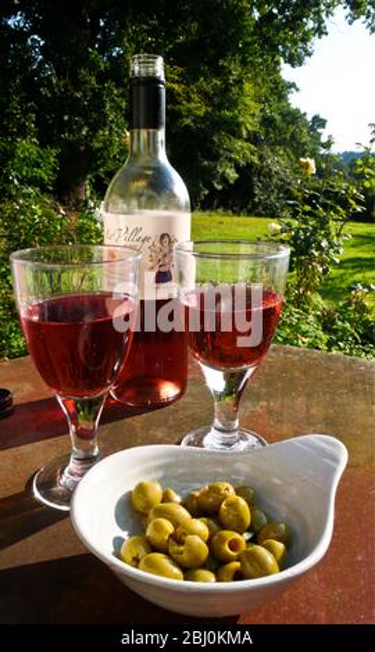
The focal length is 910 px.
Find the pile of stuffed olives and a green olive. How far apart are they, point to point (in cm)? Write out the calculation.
Pile of stuffed olives: pixel (204, 534), depth ≈ 52.5 cm
Green olive: pixel (161, 566), depth ≈ 49.2 cm
Offset in the image plane ≈ 2.6 cm
Depth offset = 52.5 − 49.2 = 3.3 cm
Total distance = √(offset in the image plane² + depth offset²) = √(2.6² + 3.3²) = 4.2 cm
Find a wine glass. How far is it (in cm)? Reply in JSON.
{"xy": [75, 343], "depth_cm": 59.3}
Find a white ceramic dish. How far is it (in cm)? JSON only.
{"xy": [182, 470], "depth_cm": 58.5}
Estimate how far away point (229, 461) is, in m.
0.586
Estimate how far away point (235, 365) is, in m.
0.673
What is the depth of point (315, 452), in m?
0.561
